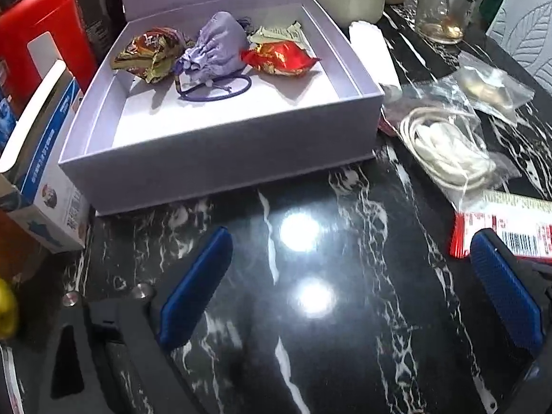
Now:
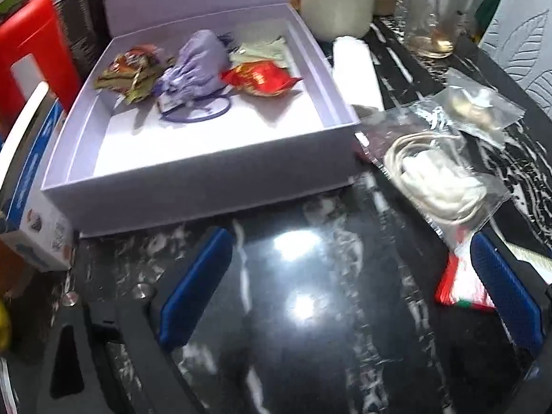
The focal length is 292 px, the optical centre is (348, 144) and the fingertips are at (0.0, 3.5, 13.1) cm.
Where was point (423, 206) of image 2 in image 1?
[432, 170]
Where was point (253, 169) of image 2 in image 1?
[277, 141]
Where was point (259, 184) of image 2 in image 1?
[285, 154]
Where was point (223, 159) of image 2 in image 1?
[247, 130]
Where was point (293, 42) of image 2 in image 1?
[310, 25]
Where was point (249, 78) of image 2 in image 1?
[270, 57]
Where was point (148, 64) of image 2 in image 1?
[166, 45]
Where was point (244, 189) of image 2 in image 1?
[270, 159]
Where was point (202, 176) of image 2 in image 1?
[226, 148]
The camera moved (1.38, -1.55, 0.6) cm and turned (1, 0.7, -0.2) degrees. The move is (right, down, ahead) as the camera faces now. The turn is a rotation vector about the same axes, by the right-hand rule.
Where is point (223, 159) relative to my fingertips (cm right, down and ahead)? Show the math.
In image 1: (247, 130)
Lens distortion: too large to triangulate
Estimated depth ≈ 15.1 cm
Right of the camera ≈ -6.9 cm
Down from the camera ≈ 0.9 cm
Offset = (right, down, depth) - fingertips = (-6.9, 0.9, 15.1) - (0.0, 3.5, 13.1) = (-6.9, -2.6, 2.0) cm
Would the fingertips close on that exact spot? no
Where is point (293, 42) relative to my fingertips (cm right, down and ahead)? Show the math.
In image 1: (310, 25)
Lens distortion: small
With the camera's turn undone = (310, 25) rotated by (-1, -0.7, 0.2) degrees = (307, 31)
Parallax in x = 307 - 293 = 14 px
Pixels from centre = 307 - 348 = -41 px
Depth = (focal length * move right - pixels from centre * move ahead) / parallax = (292 * 1.38 - (-41) * 0.6) / 14 = (402.96 - (-24.6)) / 14 = 427.56 / 14 = 30.5 cm
Right of the camera ≈ -6.1 cm
Down from the camera ≈ -11.2 cm
Offset = (right, down, depth) - fingertips = (-6.1, -11.2, 30.5) - (0.0, 3.5, 13.1) = (-6.1, -14.7, 17.4) cm
Would the fingertips close on that exact spot? no
